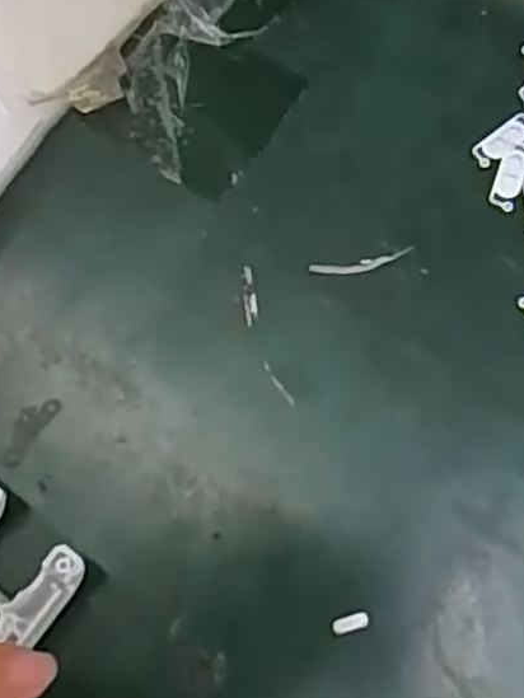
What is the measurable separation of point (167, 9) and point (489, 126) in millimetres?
118

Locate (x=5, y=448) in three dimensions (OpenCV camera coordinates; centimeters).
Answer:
(-7.5, 2.8, 25.8)

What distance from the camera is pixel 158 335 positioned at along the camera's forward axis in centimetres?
26.2

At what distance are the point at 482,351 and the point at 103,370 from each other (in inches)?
4.46

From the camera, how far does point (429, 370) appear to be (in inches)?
9.80

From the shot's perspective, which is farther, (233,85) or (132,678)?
(233,85)

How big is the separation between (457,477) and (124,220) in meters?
0.13

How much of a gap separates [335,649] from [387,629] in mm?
15

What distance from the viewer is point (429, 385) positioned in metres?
0.25

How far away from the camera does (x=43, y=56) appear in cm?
27.4

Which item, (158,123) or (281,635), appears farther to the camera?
(158,123)

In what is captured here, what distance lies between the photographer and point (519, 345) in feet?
0.81

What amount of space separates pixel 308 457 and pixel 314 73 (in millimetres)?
129

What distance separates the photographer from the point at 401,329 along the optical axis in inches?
9.98

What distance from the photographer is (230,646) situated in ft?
0.78

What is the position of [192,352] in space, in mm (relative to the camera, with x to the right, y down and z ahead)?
(-21, 1, 260)

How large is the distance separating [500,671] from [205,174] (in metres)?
0.17

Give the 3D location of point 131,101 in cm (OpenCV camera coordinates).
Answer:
(-4.4, -8.4, 28.1)

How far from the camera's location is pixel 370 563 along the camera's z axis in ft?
0.78

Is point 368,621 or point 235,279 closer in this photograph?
point 368,621

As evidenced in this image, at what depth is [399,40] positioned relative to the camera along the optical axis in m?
0.28
